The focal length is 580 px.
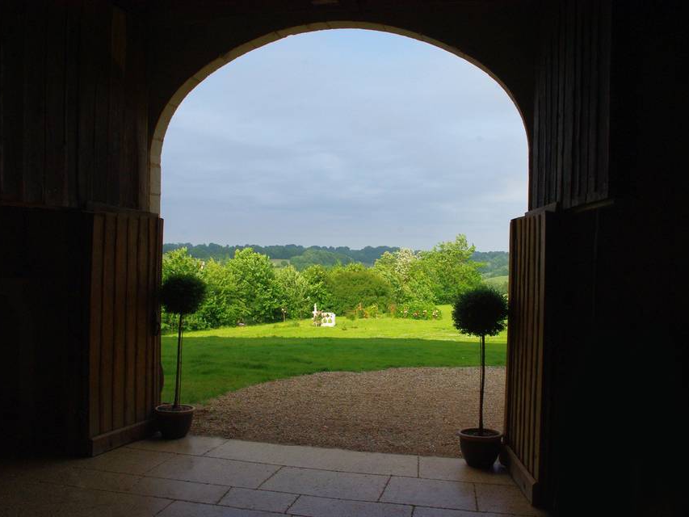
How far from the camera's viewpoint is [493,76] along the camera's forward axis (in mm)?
4645

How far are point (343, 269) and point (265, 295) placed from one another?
2.46 metres

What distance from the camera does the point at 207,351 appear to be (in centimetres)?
1035

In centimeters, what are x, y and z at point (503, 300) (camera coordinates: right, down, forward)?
(122, 33, 443)

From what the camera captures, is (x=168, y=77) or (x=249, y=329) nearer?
(x=168, y=77)

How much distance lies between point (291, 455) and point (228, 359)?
519 cm

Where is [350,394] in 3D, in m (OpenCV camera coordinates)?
(0.08, 1.70, 7.24)

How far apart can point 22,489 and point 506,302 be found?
3.59m

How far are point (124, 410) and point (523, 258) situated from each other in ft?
11.2

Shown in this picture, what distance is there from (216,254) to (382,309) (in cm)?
922

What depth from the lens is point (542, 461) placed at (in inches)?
139

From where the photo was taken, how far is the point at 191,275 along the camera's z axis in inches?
203

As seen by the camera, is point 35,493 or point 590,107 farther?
point 35,493

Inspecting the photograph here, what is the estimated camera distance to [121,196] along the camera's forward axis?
15.8ft

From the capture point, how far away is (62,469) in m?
4.14

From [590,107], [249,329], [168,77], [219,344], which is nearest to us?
[590,107]

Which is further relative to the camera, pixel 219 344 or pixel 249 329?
pixel 249 329

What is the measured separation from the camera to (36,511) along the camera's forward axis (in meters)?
3.40

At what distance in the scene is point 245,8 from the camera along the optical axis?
475 centimetres

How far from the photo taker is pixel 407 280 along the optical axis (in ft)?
58.8

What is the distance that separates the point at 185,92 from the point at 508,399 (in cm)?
379

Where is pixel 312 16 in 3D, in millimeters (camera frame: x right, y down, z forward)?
(-268, -2012, 4840)

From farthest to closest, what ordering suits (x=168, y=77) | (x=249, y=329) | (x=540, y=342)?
(x=249, y=329) → (x=168, y=77) → (x=540, y=342)
